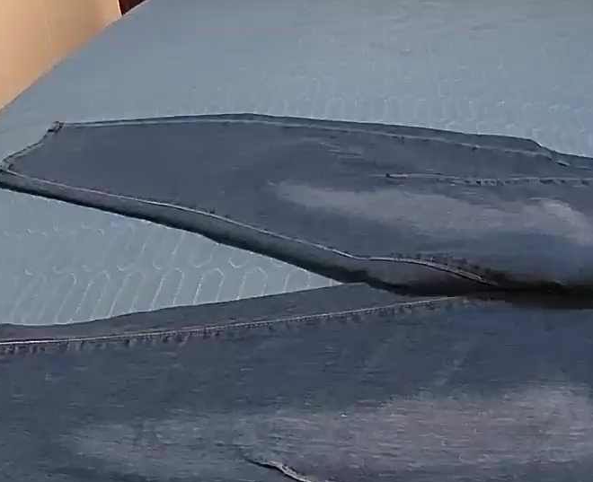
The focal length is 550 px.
the spot at pixel (191, 130) range from camera (centimetres)	72.2
d(the spot at pixel (308, 262), the spot at pixel (58, 261)) (centimetres)	27.3
distance from the spot at pixel (455, 412) to the spot at pixel (7, 384) (centimetres)	37.0
range the spot at pixel (191, 130) to the spot at pixel (246, 377) (centimetres)	42.3
depth to the spot at pixel (323, 468) (centimetres)	32.8
the spot at pixel (58, 261) vs the spot at pixel (7, 384) nearer	spot at pixel (7, 384)
